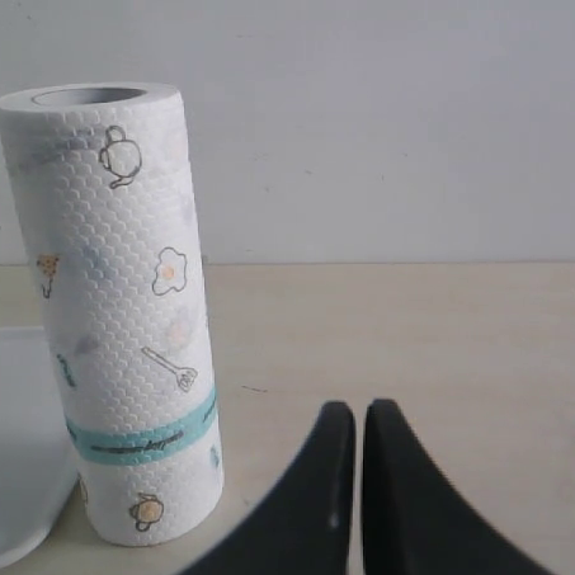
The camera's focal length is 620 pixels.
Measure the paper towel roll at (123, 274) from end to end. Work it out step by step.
Real size ≈ 25.4 cm
Opposite edges: (83, 86), (180, 534)
Size in pixels = √((180 − 83)² + (534 − 86)²) = 458 px
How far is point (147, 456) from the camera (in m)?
0.343
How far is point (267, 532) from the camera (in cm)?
7.4
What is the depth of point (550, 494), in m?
0.394
